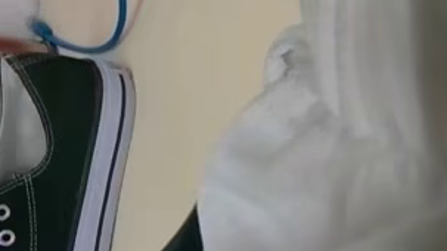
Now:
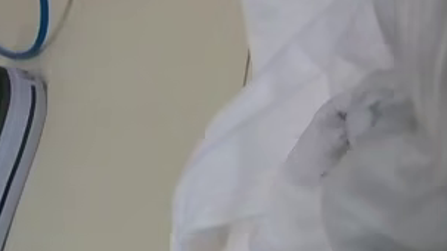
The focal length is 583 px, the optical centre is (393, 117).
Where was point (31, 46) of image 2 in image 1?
[111, 36]
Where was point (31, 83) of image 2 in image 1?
[118, 72]
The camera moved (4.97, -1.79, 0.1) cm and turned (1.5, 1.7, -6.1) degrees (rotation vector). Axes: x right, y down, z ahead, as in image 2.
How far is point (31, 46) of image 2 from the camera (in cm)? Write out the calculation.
In image 1: (111, 36)
Lens distortion: too large to triangulate
Depth by eye ≈ 43.4 cm
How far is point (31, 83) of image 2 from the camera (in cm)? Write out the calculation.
In image 1: (118, 72)
Lens distortion: too large to triangulate
Depth by eye ≈ 38.8 cm
